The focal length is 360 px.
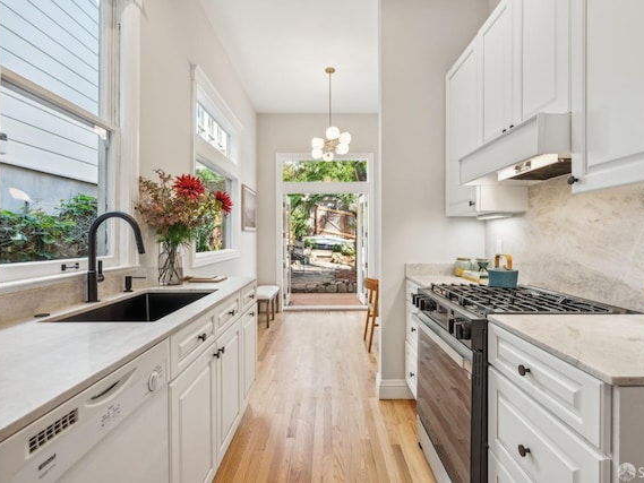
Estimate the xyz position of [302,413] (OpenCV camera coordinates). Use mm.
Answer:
(-131, 1190, 2503)

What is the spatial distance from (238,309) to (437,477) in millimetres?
1349

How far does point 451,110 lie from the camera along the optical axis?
2.64 meters

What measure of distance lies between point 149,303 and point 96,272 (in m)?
0.42

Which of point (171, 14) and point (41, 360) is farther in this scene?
point (171, 14)

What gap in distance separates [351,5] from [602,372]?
3.40 meters

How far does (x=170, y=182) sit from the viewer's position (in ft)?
8.44

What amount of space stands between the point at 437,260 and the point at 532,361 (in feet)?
5.79

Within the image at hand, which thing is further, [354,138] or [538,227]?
[354,138]

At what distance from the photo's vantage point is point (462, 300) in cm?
163

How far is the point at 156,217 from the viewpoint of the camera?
6.93 ft

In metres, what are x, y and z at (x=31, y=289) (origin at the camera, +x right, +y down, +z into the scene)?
(-1.07, 0.18, 1.36)

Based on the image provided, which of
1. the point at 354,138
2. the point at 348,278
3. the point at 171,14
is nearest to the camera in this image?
the point at 171,14

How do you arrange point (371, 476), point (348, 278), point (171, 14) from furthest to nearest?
point (348, 278), point (171, 14), point (371, 476)

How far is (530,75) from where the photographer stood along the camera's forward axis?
1.59 metres

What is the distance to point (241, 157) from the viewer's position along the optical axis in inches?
189

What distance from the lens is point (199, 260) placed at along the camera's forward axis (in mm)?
3159

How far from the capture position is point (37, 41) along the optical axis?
5.00ft

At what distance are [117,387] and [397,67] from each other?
278cm

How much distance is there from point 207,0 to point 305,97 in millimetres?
2165

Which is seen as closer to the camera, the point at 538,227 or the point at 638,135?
the point at 638,135

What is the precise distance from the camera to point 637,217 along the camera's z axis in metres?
1.42

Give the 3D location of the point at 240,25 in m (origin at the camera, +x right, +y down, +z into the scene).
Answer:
(-0.78, -2.09, 3.51)
